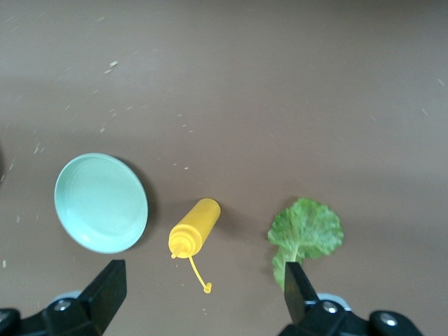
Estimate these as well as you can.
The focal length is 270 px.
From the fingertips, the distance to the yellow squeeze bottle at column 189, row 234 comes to twenty centimetres.
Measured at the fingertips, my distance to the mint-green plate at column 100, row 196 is forty-four centimetres.
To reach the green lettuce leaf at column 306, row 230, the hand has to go right.
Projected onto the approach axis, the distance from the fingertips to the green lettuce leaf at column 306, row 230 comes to twenty-eight centimetres.
